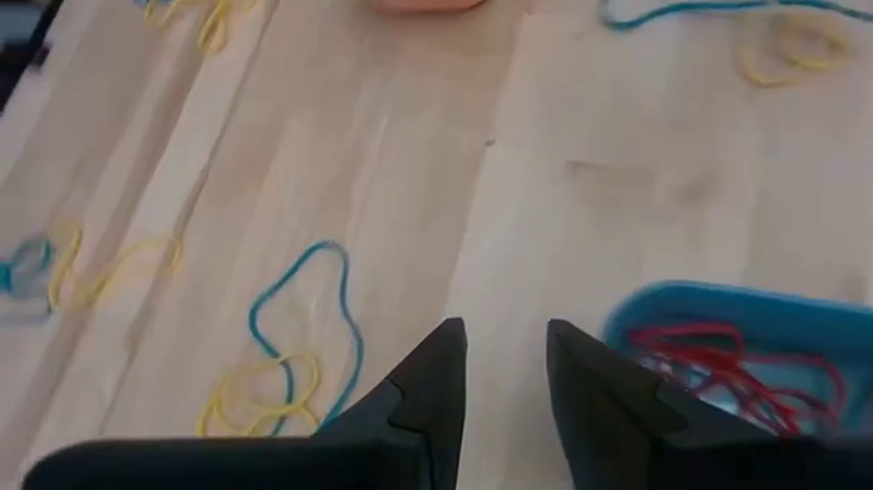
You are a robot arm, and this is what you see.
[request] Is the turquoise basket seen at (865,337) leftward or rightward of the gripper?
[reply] right
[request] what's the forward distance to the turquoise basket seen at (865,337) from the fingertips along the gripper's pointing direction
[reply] about 1.9 inches
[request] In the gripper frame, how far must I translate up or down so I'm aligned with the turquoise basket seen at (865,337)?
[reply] down 1.1 inches
